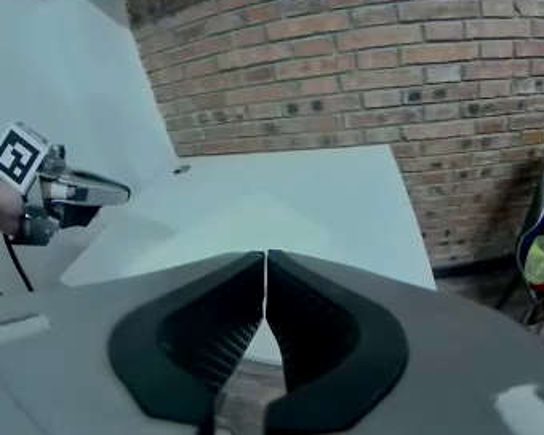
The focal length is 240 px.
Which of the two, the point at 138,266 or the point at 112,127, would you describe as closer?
the point at 138,266

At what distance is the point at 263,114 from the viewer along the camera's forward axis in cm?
70.9

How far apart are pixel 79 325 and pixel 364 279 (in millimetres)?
91

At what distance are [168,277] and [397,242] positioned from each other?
1.485ft

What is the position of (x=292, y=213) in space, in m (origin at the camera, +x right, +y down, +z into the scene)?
(0.046, -0.008, 0.572)

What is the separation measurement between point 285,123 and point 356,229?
0.410m

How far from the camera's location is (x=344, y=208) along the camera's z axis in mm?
545

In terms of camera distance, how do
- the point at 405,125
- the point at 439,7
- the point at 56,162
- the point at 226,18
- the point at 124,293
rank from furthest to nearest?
the point at 405,125, the point at 226,18, the point at 439,7, the point at 56,162, the point at 124,293

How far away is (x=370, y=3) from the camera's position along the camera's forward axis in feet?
1.365

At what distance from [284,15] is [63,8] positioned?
0.664m

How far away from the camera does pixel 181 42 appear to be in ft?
1.931

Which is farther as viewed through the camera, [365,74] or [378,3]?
[365,74]

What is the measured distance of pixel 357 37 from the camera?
0.485 m

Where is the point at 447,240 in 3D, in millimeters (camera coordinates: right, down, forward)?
(734, 141, 933)

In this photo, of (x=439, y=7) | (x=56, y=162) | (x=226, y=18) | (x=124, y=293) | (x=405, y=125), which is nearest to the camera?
(x=124, y=293)

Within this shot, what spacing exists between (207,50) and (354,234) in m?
0.656

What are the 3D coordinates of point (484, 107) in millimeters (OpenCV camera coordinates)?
(641, -273, 528)

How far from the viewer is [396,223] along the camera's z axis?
47.9 centimetres

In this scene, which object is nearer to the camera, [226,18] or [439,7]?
[439,7]

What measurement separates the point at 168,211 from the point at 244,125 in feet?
1.193

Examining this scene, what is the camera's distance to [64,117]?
0.521 meters

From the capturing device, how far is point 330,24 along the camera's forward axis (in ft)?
1.566

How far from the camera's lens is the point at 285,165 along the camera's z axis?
72.5cm
